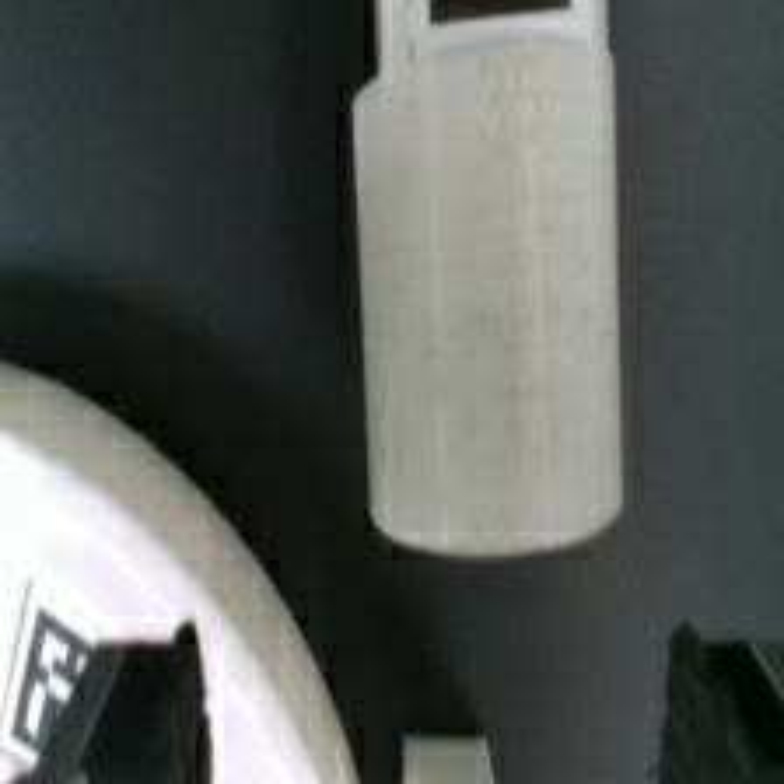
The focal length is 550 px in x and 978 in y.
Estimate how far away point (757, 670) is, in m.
0.07
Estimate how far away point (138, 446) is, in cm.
11.1
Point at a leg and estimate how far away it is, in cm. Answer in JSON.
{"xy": [491, 299], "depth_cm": 7.3}
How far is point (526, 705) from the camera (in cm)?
13.3
